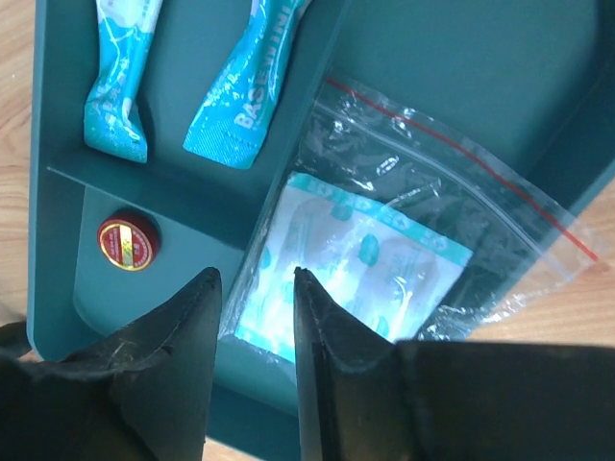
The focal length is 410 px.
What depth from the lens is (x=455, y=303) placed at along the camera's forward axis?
14.6 cm

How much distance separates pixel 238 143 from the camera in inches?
5.46

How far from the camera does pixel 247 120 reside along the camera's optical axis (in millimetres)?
134

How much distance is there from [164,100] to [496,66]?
10.5 centimetres

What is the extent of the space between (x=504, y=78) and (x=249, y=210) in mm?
92

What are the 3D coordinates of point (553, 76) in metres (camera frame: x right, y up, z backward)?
(0.069, 0.043, -0.121)

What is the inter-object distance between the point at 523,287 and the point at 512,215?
1.01 inches

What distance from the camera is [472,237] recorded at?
134mm

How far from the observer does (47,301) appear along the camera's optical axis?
17.0 centimetres

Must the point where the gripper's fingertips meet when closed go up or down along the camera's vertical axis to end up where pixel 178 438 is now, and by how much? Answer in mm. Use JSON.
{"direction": "down", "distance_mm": 25}

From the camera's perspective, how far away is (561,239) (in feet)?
0.40

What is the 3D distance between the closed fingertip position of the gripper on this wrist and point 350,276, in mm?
35

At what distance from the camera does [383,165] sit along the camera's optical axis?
0.13 m

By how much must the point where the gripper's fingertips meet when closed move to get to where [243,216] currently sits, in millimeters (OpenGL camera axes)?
(-4, 22, -3)

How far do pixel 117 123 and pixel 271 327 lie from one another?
10.2 centimetres

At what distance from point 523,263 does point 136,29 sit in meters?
0.14

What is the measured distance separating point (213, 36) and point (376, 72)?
5.2cm

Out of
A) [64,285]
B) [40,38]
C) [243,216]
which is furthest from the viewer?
[64,285]

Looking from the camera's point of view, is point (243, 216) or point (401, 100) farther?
point (243, 216)

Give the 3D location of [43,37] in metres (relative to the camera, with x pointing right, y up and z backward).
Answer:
(-0.075, 0.055, -0.109)

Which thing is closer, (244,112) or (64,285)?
(244,112)

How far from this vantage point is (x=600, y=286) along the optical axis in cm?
15.6

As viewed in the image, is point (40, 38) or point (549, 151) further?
point (549, 151)

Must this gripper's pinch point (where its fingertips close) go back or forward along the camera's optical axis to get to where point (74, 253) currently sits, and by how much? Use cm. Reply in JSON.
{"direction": "forward", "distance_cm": 2.7}

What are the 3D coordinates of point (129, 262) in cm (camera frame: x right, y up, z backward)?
(-7.6, -1.4, -16.8)

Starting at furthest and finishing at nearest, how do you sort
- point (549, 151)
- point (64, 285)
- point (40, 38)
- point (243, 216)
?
point (64, 285) → point (243, 216) → point (549, 151) → point (40, 38)

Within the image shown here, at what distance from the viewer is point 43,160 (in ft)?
0.42
